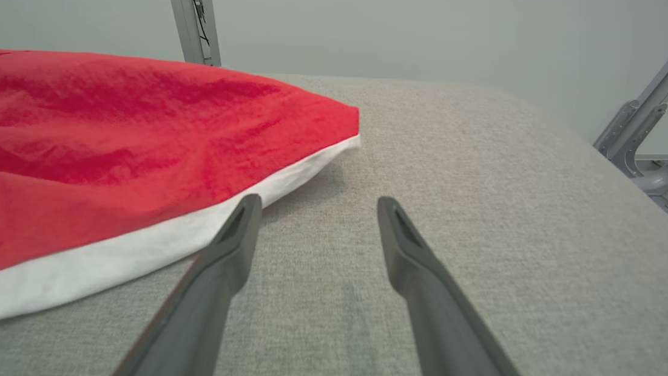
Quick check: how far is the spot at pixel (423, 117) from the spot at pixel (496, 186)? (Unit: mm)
92mm
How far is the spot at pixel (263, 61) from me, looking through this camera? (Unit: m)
0.592m
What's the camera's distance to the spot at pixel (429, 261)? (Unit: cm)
8.1cm
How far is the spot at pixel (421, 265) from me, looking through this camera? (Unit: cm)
8.1cm
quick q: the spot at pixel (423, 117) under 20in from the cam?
yep
